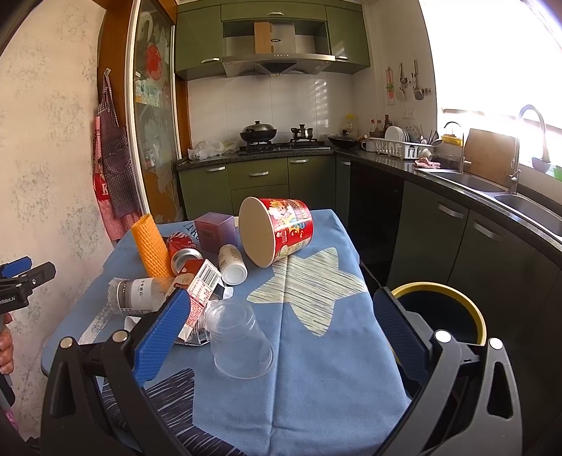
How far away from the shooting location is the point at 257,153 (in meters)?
1.64

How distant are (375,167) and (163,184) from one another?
1.36 m

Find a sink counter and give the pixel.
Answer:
[499, 194]

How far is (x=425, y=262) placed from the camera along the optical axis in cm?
81.2

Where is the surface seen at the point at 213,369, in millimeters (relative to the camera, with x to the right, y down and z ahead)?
(-86, 181, 233)

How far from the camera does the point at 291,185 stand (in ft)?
5.75

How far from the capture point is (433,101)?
3.512ft

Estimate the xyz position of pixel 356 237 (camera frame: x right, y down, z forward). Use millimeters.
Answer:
(547, 67, 1535)

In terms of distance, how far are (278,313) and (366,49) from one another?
2.28 m

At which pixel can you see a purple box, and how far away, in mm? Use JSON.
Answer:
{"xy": [215, 232], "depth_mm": 458}

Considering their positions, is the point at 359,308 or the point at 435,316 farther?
the point at 435,316

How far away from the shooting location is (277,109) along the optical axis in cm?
195.9

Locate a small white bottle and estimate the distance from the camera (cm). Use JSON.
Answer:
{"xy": [231, 263], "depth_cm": 37.0}

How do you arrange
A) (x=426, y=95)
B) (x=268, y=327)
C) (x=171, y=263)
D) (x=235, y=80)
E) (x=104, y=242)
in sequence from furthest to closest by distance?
(x=235, y=80)
(x=426, y=95)
(x=104, y=242)
(x=171, y=263)
(x=268, y=327)

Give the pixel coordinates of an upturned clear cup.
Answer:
[239,340]

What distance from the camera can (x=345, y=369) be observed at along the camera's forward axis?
0.22m

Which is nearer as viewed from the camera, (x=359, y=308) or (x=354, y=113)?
(x=359, y=308)

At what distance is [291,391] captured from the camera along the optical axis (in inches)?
7.98

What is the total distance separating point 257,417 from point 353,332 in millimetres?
172

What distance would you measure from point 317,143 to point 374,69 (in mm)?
937

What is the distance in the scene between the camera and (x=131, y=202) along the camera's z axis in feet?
3.43
